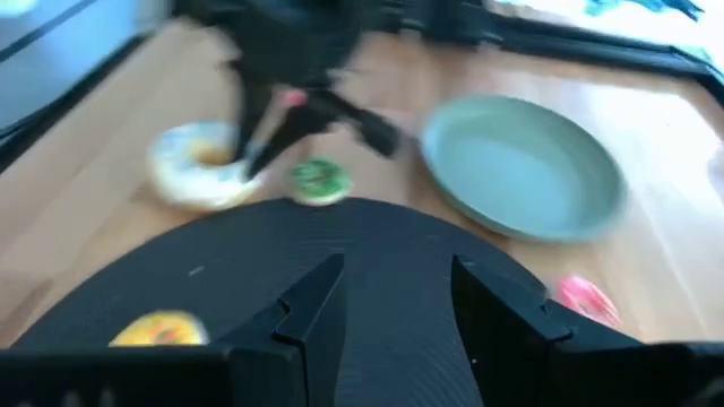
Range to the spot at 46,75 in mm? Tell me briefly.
Depth: 357 mm.
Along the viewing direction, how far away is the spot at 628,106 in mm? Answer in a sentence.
The camera is 447 mm from the spot at 628,106.
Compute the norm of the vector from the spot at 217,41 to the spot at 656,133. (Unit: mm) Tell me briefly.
Close to 524 mm.
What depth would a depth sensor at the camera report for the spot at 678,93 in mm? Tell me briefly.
About 484 mm from the camera.
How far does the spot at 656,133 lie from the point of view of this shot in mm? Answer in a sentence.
I'd estimate 416 mm.
